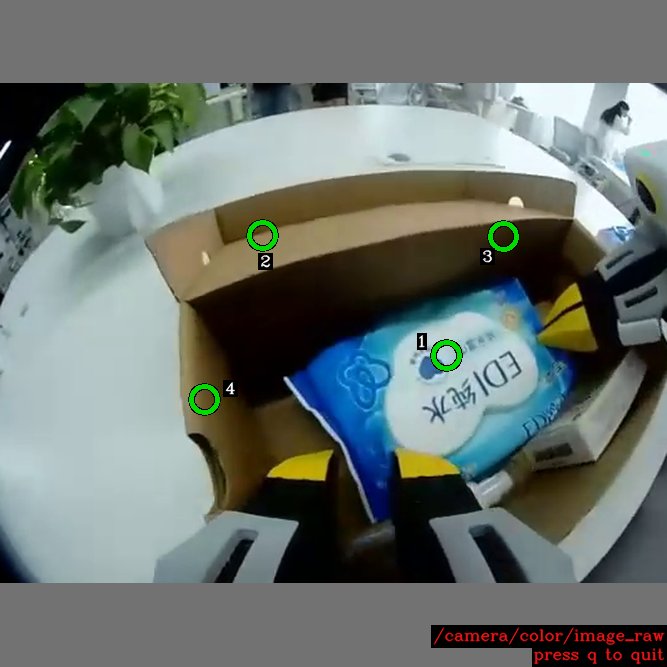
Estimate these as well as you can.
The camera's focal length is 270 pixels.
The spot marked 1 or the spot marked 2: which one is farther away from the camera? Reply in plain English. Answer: Checking the spot marked 1 against the spot marked 2, the farther from the camera turns out to be the spot marked 2.
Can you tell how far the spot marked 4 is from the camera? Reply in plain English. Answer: Looking through the camera, the spot marked 4 is about 3.7 inches away.
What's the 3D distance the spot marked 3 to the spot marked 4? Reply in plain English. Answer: The spot marked 3 and the spot marked 4 sit about 7.5 inches from each other.
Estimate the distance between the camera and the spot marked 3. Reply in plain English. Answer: Relative to the camera, the spot marked 3 sits at a depth of 5.5 inches.
